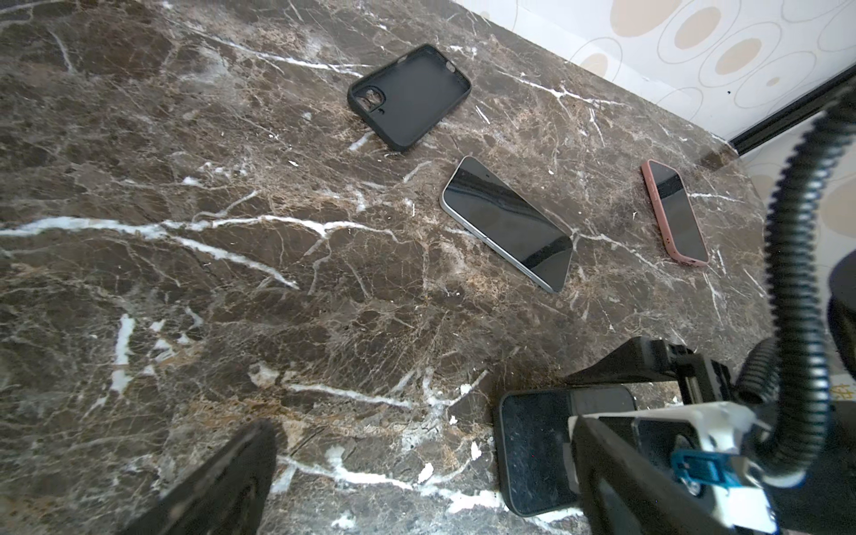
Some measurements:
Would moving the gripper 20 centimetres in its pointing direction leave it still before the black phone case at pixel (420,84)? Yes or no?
yes
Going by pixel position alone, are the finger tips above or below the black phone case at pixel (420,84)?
below
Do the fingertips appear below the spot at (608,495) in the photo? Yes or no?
no
